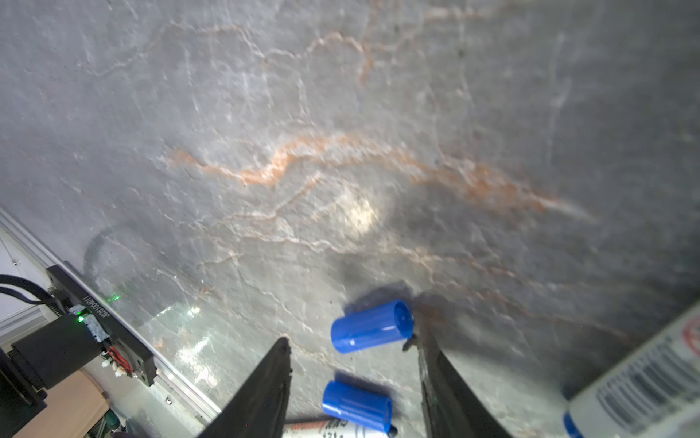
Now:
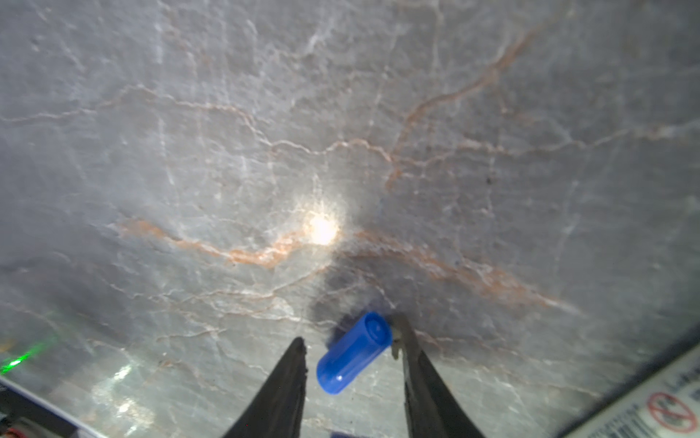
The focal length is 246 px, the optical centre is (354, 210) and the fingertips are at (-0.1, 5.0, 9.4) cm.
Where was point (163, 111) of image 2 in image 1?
[187, 41]
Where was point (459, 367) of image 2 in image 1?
[451, 293]
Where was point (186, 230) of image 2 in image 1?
[209, 155]
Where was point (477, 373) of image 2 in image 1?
[471, 302]
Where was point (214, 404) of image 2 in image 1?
[240, 334]
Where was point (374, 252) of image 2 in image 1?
[356, 158]
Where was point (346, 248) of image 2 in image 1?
[331, 157]
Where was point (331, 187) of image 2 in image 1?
[314, 91]
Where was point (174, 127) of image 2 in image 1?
[195, 55]
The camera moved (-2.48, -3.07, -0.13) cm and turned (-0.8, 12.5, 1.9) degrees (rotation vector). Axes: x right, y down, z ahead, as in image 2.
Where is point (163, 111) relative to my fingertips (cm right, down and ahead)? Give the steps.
Match in image 1: (187, 41)
Lens distortion: small
With the camera's turn undone = (187, 41) rotated by (0.8, -12.5, -1.9) degrees = (83, 7)
Parallax in y = 7 − 111 = -104 px
Pixels from centre = 7 − 210 = -203 px
Depth = (focal length × move down − pixels from centre × move ahead) ÷ parallax = (246 × (-3.07) − (-203) × (-0.13)) ÷ (-104) = (-755.22 − 26.39) ÷ (-104) = -781.61 ÷ (-104) = 7.5 cm
Right of the camera = (x − centre x) × depth ÷ focal length = (163 − 354) × 7.5 ÷ 246 = -5.8 cm
Down from the camera = (y − centre y) × depth ÷ focal length = (111 − 210) × 7.5 ÷ 246 = -3.0 cm
From the fingertips = (right, down, depth) − fingertips = (-5.8, -3.0, 7.5) − (-0.1, 5.0, 9.4) = (-5.7, -8.0, -1.9) cm
Would closing now pinch that exact spot? no
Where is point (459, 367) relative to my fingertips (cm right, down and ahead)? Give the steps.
Match in image 1: (451, 293)
Lens distortion: small
With the camera's turn undone = (451, 293) rotated by (0.8, -12.5, -1.9) degrees = (395, 282)
Parallax in y = 282 − 367 = -85 px
Pixels from centre = 282 − 210 = 72 px
Depth = (focal length × move down − pixels from centre × move ahead) ÷ parallax = (246 × (-3.07) − 72 × (-0.13)) ÷ (-85) = (-755.22 − (-9.36)) ÷ (-85) = -745.86 ÷ (-85) = 8.8 cm
Right of the camera ≈ 3.8 cm
Down from the camera ≈ 5.3 cm
From the fingertips = (right, down, depth) − fingertips = (3.8, 5.3, 8.8) − (-0.1, 5.0, 9.4) = (3.9, 0.3, -0.6) cm
Would closing now pinch that exact spot? maybe
